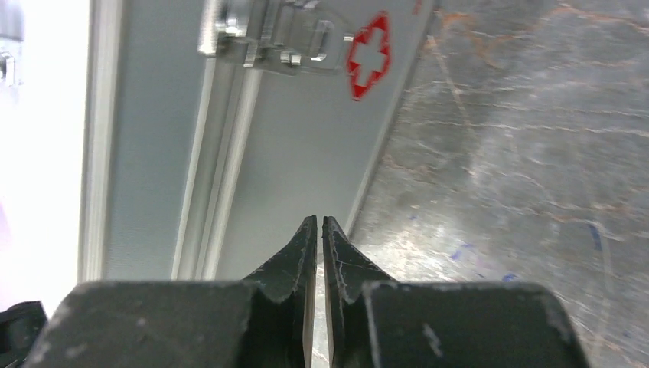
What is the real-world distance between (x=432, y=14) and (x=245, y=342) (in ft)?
0.65

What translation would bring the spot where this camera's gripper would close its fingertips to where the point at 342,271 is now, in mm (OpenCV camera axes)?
(7, 5, -65)

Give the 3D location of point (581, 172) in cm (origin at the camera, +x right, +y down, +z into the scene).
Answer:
(11.7, -0.6, 14.8)

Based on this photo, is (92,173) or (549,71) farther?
(549,71)

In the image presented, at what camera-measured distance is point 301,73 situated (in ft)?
0.43

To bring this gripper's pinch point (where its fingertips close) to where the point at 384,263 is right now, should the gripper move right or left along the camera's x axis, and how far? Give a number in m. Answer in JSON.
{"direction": "right", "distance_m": 0.042}

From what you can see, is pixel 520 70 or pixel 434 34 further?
pixel 434 34

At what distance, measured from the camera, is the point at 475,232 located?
0.18 metres

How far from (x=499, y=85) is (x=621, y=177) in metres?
0.07

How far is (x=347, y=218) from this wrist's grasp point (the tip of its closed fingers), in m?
0.07

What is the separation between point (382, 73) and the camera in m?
0.17

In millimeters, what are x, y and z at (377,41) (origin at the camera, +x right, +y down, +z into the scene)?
(27, -69, 160)

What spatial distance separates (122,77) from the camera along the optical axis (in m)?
0.09

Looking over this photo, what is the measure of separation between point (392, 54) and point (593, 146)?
10.2 cm

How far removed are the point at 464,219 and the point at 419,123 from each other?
0.197 ft

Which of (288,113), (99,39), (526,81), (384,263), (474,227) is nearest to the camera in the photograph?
(99,39)

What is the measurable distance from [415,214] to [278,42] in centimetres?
13.1

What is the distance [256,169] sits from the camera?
0.439 ft

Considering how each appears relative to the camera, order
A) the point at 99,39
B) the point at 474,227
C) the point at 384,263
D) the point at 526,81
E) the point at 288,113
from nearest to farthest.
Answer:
the point at 99,39
the point at 288,113
the point at 526,81
the point at 474,227
the point at 384,263

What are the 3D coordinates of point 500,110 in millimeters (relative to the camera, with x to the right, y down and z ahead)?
(90, -38, 166)

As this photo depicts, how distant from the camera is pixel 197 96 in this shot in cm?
10.3

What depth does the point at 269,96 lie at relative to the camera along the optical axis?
4.86 inches

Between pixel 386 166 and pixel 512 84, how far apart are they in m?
0.08

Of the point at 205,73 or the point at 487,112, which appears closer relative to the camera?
the point at 205,73

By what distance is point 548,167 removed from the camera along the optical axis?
15.5 cm

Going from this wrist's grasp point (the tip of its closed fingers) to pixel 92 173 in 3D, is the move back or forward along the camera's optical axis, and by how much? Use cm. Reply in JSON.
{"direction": "back", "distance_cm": 5.4}

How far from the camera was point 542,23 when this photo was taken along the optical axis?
0.499 feet
